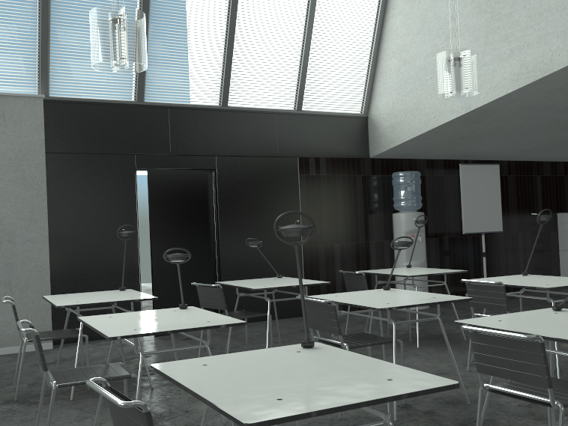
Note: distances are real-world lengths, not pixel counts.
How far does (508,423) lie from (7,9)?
587cm

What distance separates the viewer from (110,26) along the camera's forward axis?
436 cm

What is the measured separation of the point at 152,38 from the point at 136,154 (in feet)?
4.18

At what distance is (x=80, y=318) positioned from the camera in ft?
12.7

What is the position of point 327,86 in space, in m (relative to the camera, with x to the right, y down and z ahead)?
(0.54, -1.60, 8.36)

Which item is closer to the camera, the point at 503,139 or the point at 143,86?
the point at 143,86

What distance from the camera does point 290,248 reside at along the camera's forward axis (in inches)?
321

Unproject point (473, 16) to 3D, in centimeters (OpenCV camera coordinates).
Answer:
(201, -209, 696)

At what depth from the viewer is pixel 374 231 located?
870 centimetres

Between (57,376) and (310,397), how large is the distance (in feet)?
6.77

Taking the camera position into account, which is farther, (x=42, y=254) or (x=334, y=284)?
(x=334, y=284)

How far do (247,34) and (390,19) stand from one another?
187cm

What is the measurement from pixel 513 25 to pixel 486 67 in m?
0.50

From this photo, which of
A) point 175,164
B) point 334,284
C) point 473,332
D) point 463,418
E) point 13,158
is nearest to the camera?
point 473,332

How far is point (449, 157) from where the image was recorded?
30.2 ft

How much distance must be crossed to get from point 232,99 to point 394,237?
272 cm

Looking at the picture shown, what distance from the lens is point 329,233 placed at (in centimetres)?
839

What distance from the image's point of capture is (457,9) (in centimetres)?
719

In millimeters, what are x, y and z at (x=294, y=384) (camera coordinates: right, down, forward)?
(34, 532, 2059)

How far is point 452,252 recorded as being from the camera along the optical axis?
9271mm

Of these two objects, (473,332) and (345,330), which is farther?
(345,330)

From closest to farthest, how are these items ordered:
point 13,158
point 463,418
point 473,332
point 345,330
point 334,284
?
1. point 473,332
2. point 463,418
3. point 13,158
4. point 345,330
5. point 334,284

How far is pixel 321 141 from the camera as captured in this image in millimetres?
8400
